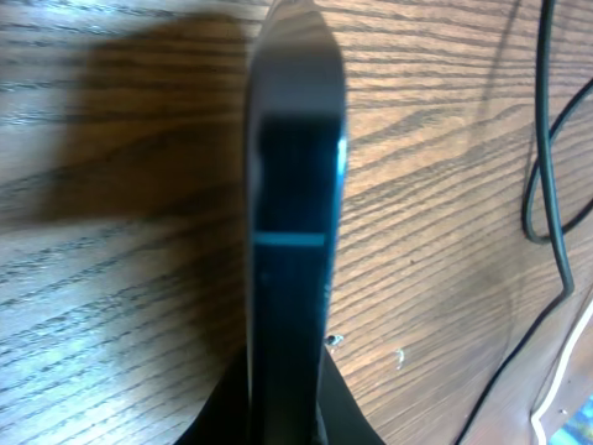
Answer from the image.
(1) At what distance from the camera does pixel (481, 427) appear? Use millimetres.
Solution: About 398 mm.
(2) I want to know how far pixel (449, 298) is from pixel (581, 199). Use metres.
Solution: Straight line: 0.164 m.
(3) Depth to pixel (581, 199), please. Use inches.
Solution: Roughly 12.7 in.
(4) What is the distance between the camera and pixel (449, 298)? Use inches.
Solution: Approximately 9.5 in.
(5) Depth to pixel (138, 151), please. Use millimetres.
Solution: It's 97 mm away.
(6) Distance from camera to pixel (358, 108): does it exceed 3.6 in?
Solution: Yes.
